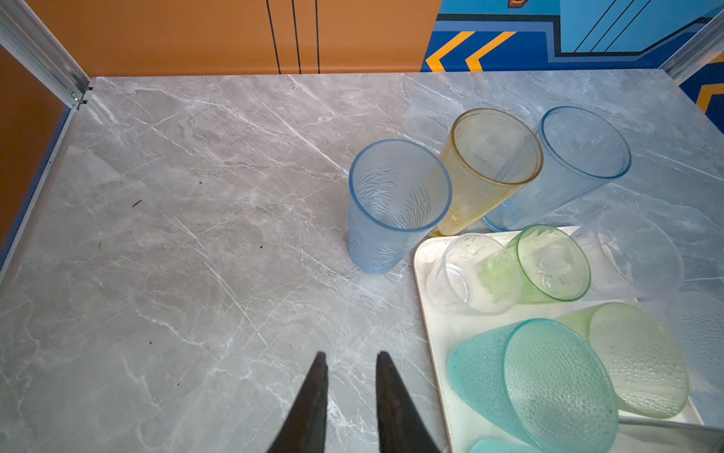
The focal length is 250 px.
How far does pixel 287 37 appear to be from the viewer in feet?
1.405

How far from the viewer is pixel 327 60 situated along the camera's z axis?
0.470 meters

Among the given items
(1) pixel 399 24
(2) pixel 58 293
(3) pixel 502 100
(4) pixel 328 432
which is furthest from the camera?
(3) pixel 502 100

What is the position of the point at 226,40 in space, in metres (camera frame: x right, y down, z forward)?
(-0.210, -0.279, 0.420)

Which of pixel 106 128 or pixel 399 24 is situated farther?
pixel 399 24

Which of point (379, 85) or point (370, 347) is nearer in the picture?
point (370, 347)

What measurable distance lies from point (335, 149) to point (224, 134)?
0.168 meters

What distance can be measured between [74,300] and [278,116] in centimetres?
32.8

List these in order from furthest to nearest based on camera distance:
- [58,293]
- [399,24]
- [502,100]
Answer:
[502,100], [399,24], [58,293]

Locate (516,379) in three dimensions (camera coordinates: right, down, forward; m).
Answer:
(0.110, 0.099, 0.171)

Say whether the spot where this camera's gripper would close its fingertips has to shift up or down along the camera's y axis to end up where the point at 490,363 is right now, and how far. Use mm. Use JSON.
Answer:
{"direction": "down", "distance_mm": 47}

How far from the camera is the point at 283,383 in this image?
26.0cm

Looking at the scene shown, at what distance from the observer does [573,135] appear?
0.875ft

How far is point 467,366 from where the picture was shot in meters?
0.223

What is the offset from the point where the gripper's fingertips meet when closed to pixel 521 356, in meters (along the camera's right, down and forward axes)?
(0.119, 0.037, 0.084)

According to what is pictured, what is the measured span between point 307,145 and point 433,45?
0.307 metres

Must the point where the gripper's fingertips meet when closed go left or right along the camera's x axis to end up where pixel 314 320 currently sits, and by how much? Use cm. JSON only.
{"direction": "left", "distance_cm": 4.3}

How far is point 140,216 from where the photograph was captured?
12.65 inches

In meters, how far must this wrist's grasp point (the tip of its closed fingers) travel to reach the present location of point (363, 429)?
0.209

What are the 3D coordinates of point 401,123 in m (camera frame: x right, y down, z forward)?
(0.081, -0.153, 0.424)

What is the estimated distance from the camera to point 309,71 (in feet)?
1.589

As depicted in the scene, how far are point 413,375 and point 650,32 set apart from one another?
0.775 metres

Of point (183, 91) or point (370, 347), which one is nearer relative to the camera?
point (370, 347)

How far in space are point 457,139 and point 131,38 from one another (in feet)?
1.686

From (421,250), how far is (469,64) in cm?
41.4

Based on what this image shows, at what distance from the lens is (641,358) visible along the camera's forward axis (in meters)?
0.198

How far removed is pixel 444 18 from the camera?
436mm
